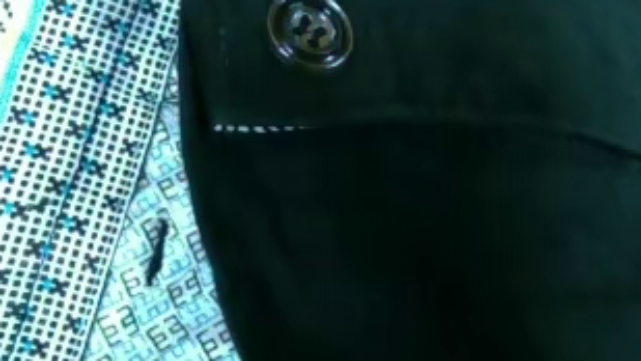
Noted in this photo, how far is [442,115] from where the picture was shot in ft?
0.44

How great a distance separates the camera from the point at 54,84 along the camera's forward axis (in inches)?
4.23

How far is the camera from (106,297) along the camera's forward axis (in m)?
0.11

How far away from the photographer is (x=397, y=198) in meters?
0.13

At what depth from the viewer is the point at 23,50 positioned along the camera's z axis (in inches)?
4.19

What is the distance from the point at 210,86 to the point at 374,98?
3.1cm

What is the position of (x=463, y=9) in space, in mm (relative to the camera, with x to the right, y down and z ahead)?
(28, -33, 138)

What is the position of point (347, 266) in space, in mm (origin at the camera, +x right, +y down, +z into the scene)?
(5, 16, 123)

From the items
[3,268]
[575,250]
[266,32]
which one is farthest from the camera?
[575,250]

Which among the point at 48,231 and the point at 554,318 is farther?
the point at 554,318

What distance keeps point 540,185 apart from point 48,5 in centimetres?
9.9

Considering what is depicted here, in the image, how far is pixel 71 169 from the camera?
0.352 feet

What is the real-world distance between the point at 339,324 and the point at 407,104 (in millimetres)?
44

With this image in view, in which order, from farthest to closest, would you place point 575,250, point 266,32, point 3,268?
point 575,250
point 266,32
point 3,268

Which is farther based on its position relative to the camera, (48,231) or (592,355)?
(592,355)

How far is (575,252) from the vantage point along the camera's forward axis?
144 mm

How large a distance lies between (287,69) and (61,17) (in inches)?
1.51

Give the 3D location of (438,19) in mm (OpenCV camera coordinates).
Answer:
(23, -31, 136)

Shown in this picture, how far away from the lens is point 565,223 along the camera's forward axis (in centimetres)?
14.4

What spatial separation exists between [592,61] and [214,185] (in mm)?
88

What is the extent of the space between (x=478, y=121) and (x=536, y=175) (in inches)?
0.70

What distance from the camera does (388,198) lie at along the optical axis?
0.421 ft
